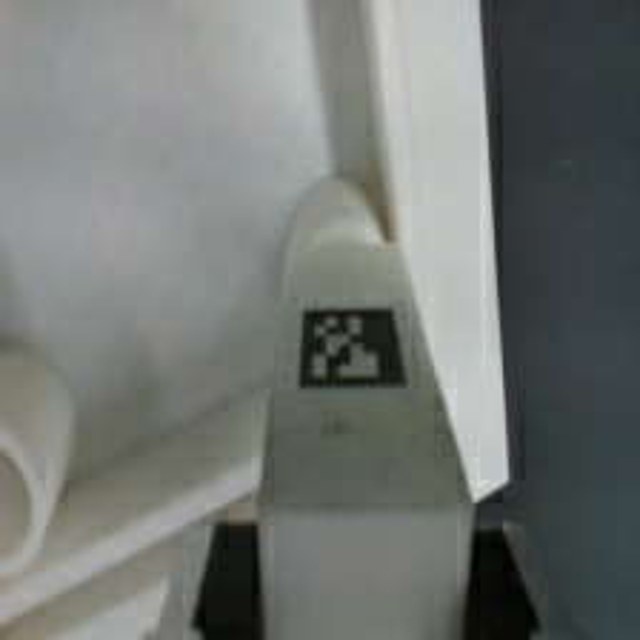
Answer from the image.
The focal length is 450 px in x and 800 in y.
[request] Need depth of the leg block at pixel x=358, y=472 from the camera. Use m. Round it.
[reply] About 0.07 m
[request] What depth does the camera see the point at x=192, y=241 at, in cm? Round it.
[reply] About 15 cm
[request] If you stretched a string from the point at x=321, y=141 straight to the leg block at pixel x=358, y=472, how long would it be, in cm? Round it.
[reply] About 9 cm
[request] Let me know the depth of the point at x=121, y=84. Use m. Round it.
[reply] About 0.14 m
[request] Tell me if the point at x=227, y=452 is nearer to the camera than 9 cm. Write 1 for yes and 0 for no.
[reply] 0
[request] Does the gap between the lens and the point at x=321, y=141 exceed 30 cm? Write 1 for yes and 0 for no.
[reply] 0
